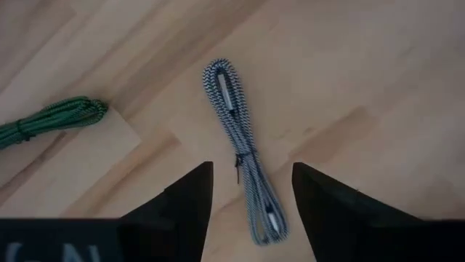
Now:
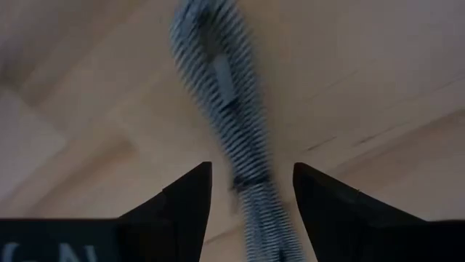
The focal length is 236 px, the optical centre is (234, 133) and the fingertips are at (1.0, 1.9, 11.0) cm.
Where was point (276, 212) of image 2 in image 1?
[264, 178]
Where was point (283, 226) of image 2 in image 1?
[270, 188]
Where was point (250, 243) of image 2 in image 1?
[249, 204]
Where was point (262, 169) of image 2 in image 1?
[251, 146]
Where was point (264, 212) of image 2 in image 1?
[257, 178]
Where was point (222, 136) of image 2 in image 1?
[227, 128]
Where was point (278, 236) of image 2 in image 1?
[267, 195]
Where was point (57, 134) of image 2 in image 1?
[136, 136]
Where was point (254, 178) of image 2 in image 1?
[249, 155]
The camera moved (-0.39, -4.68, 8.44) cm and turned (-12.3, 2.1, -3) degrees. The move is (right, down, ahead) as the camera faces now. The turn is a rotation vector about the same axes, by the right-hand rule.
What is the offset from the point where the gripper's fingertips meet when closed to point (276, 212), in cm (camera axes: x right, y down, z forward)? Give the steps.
In image 1: (264, 178)
Lens distortion: small
Without the rotation = (264, 178) rotated by (12.3, -2.1, 3) degrees = (254, 128)
Parallax in y = 128 - 212 = -84 px
Pixels from centre = 128 - 133 = -5 px
Depth = (focal length × move down - pixels from centre × move ahead) / parallax = (236 × (-4.68) - (-5) × 8.44) / (-84) = (-1104.48 - (-42.2)) / (-84) = -1062.28 / (-84) = 12.6 cm
Right of the camera = (x - centre x) × depth / focal length = (276 - 234) × 12.6 / 236 = 2.2 cm
Down from the camera = (y - centre y) × depth / focal length = (212 - 133) × 12.6 / 236 = 4.2 cm
From the fingertips = (right, down, depth) - fingertips = (2.2, 4.2, 12.6) - (1.0, 1.9, 11.0) = (1.2, 2.3, 1.6) cm
If I closed now, would that point be between the fingertips? no
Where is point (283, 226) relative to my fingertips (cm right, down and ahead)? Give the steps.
In image 1: (270, 188)
Lens distortion: small
Without the rotation = (270, 188) rotated by (12.3, -2.1, 3) degrees = (259, 138)
Parallax in y = 138 - 226 = -88 px
Pixels from centre = 138 - 133 = 5 px
Depth = (focal length × move down - pixels from centre × move ahead) / parallax = (236 × (-4.68) - 5 × 8.44) / (-88) = (-1104.48 - 42.2) / (-88) = -1146.68 / (-88) = 13.0 cm
Right of the camera = (x - centre x) × depth / focal length = (283 - 234) × 13.0 / 236 = 2.7 cm
Down from the camera = (y - centre y) × depth / focal length = (226 - 133) × 13.0 / 236 = 5.1 cm
From the fingertips = (right, down, depth) - fingertips = (2.7, 5.1, 13.0) - (1.0, 1.9, 11.0) = (1.7, 3.2, 2.0) cm
If I closed now, would that point be between the fingertips? no
